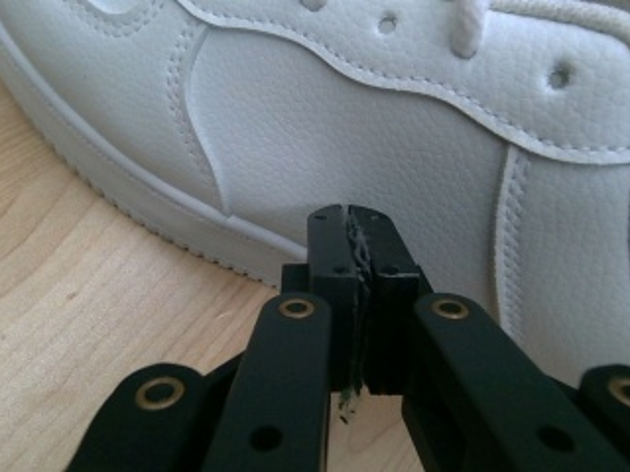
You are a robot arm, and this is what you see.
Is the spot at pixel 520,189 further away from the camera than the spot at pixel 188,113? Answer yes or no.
No.
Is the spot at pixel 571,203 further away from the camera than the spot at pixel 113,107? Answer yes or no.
No.
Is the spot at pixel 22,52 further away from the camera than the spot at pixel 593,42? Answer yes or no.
Yes.
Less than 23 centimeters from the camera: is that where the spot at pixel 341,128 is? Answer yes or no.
Yes.
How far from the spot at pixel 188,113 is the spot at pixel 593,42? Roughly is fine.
It comes to 8 centimeters.
